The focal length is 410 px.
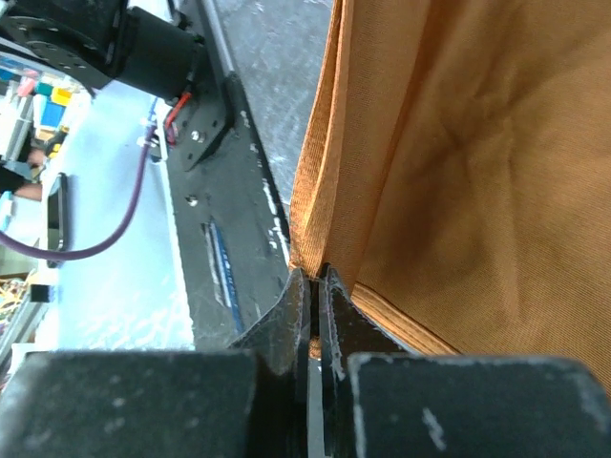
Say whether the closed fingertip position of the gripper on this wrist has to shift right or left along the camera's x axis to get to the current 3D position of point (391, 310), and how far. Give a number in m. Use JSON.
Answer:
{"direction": "right", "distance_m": 0.037}

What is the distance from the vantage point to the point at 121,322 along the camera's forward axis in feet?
1.373

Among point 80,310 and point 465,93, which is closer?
point 465,93

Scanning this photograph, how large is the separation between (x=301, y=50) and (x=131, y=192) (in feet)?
0.911

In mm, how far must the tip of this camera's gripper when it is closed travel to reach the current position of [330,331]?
61

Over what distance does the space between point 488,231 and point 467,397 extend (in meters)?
0.155

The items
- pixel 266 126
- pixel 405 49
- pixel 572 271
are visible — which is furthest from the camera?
pixel 266 126

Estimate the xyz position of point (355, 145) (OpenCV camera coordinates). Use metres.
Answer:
(0.018, -0.030, 0.149)

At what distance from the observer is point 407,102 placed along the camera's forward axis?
7.61 inches

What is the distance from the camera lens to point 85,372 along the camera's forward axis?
0.034m

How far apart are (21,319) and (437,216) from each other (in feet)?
2.361

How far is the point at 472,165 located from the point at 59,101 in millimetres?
865

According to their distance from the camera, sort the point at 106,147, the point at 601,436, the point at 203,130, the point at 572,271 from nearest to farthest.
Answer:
the point at 601,436 < the point at 572,271 < the point at 203,130 < the point at 106,147

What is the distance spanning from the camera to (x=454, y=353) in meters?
0.172

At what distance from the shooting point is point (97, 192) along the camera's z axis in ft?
1.823

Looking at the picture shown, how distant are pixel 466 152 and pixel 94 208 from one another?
20.02 inches

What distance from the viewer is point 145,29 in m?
0.330

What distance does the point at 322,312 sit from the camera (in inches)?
4.00

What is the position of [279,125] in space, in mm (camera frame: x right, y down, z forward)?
(-17, -70, 281)

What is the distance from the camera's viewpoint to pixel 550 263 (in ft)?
0.493

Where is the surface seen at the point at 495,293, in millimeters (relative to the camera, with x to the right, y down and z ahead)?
(77, 26, 165)

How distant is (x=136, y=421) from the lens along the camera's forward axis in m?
0.031

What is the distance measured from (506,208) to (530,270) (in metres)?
0.027

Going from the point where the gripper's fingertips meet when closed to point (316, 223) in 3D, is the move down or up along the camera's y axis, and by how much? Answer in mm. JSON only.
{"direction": "up", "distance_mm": 19}

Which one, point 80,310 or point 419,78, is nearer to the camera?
point 419,78

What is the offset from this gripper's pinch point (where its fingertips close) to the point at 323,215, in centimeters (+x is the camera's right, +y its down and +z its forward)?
(0.2, -2.2, -1.1)

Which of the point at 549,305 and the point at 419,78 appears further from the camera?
the point at 419,78
